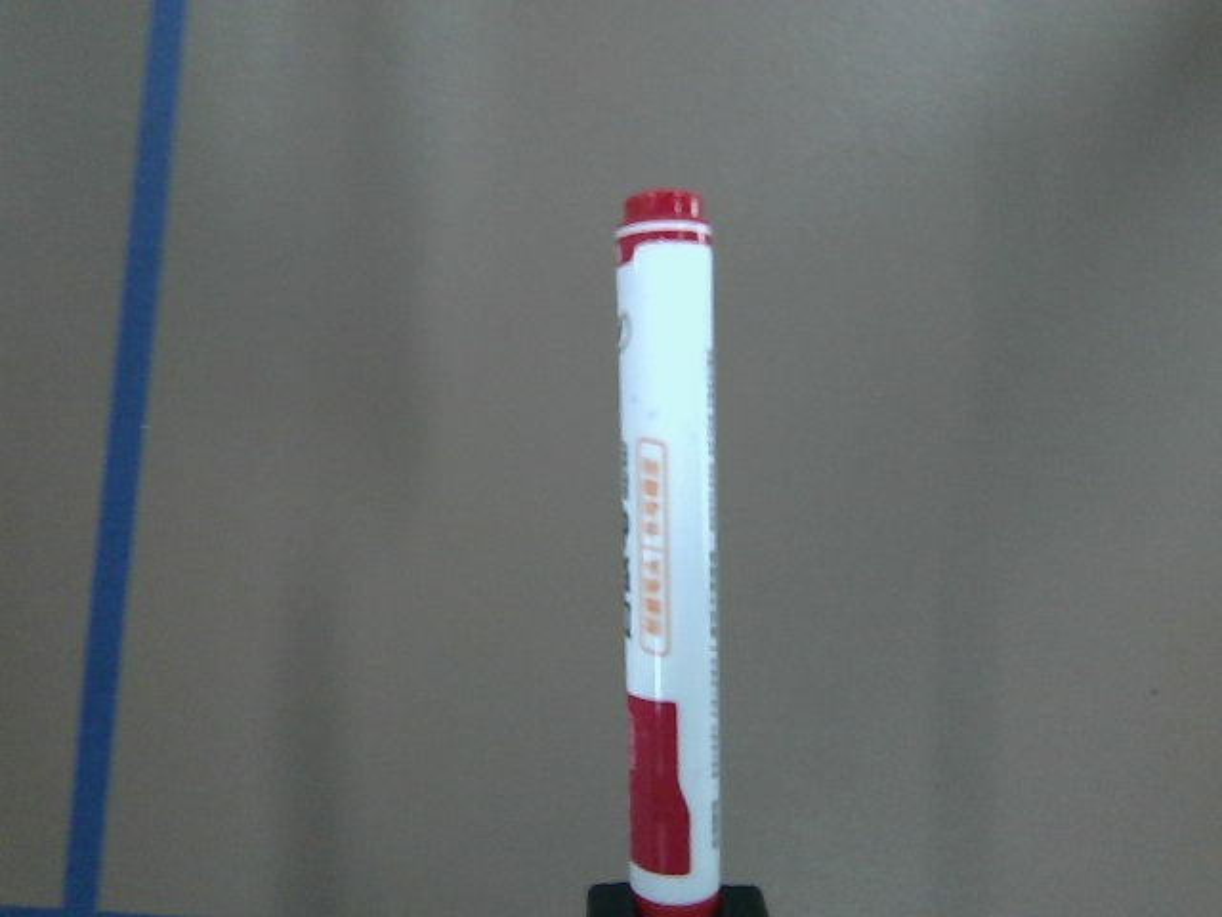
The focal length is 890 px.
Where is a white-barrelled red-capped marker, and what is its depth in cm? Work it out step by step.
Position in the image: (663, 276)
Opposite edges: (624, 554), (714, 552)
Size in the image = √((714 - 624)² + (554 - 552)²) = 90 px
Actual size ≈ 1.3 cm
Depth = focal length · actual size / size in the image = 890 · 1.3 / 90 = 12.9 cm
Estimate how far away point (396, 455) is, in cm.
27.4
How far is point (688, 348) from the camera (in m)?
0.126
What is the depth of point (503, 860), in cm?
27.9
